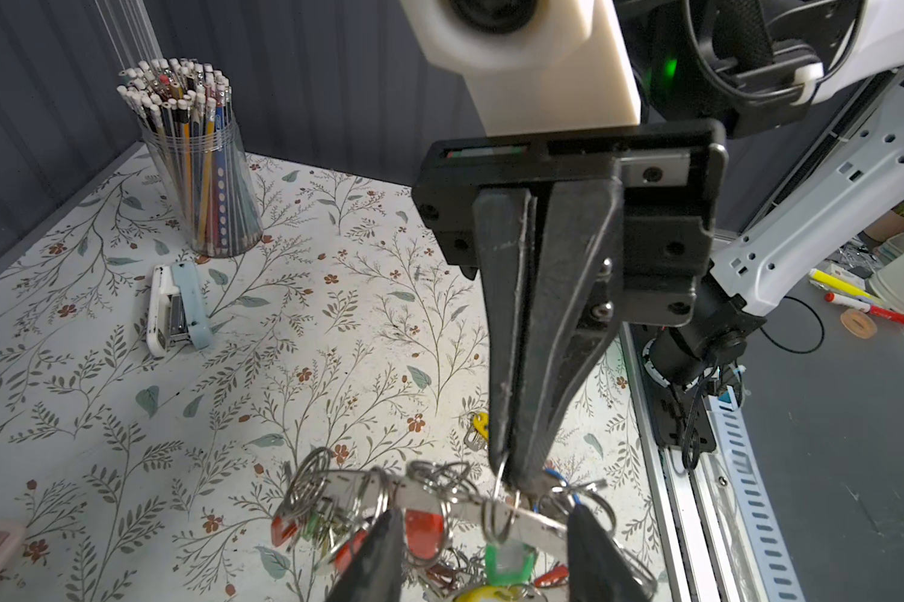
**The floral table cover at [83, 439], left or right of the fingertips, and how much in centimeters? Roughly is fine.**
left 34cm

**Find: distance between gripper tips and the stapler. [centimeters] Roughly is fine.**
45cm

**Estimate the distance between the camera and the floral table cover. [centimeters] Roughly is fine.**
35cm

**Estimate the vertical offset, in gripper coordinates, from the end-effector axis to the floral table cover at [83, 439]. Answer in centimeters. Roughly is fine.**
down 17cm

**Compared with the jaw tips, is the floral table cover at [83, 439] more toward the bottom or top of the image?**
top

